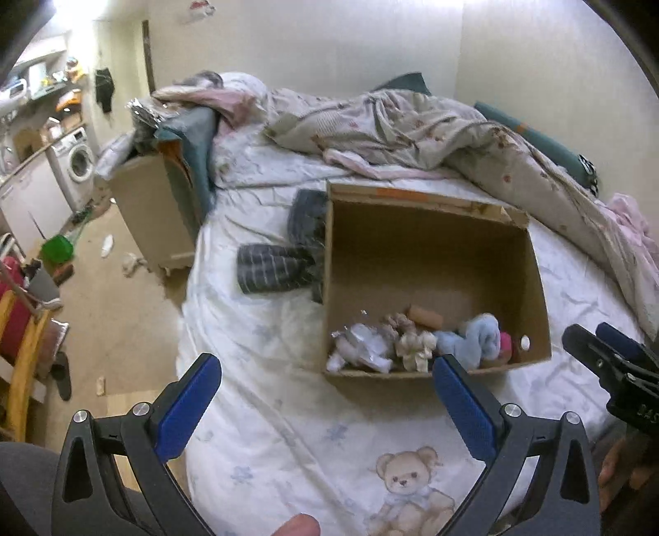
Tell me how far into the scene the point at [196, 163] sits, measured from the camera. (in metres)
0.45 metres
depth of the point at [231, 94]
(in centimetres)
52 centimetres
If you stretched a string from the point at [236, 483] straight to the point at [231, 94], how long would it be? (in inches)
32 inches
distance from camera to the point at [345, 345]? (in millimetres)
287 millimetres
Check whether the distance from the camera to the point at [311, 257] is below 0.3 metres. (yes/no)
No
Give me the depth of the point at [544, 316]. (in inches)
9 inches
